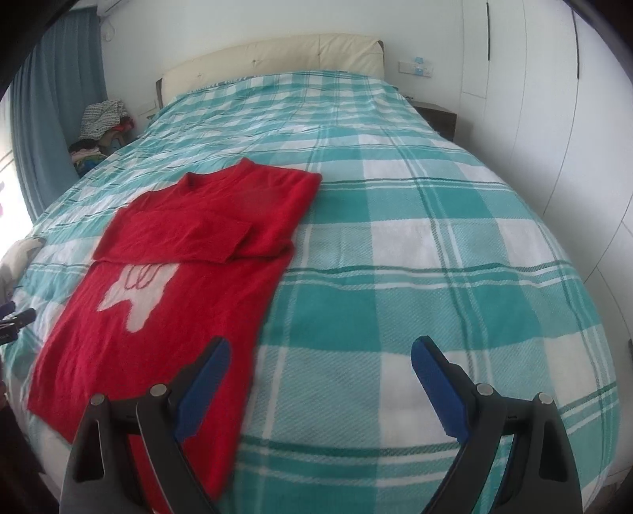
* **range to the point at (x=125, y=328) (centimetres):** 18.9
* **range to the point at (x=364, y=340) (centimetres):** 18.6
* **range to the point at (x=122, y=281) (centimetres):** 24.3
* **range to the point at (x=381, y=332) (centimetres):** 19.0
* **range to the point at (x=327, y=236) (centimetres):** 28.3
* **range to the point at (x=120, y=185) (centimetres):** 50.7
